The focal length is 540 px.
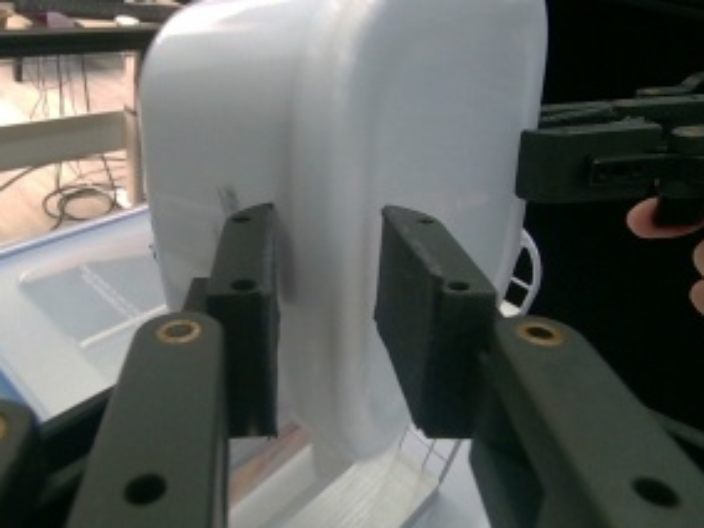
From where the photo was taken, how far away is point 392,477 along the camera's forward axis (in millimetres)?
455

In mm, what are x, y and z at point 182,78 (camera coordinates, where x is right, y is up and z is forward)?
(-47, 52, 145)

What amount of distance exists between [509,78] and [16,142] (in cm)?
162.2

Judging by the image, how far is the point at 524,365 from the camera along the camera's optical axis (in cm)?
7.5

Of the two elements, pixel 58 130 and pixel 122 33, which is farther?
pixel 58 130

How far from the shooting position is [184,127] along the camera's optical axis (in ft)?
0.487

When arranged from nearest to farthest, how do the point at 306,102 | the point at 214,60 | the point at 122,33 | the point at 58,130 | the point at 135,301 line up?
the point at 306,102, the point at 214,60, the point at 135,301, the point at 122,33, the point at 58,130

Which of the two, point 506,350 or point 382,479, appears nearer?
point 506,350

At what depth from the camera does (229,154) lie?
0.138m

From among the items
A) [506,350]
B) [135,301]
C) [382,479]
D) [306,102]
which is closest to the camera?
[506,350]

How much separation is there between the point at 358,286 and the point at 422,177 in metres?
0.049

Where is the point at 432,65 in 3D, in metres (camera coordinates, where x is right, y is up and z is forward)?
(0.021, 0.054, 0.148)

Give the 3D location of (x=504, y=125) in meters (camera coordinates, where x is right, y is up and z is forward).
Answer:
(0.051, 0.047, 0.187)

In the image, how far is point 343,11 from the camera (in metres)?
0.116

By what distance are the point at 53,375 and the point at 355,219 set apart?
10.4cm

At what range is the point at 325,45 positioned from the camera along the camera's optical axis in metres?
0.114

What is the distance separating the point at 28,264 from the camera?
191mm

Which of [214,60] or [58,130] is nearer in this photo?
[214,60]

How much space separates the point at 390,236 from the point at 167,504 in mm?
73

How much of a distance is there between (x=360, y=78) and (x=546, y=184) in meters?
0.092

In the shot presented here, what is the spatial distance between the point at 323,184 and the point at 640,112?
0.149 meters

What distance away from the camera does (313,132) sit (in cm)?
11.6

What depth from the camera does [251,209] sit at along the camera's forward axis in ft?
0.393
